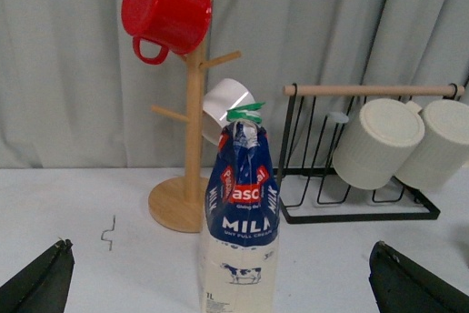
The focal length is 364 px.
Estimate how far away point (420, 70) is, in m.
0.54
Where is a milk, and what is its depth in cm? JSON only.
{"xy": [242, 218], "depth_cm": 30.2}
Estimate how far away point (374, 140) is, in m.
0.42
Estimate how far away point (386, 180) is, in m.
0.47
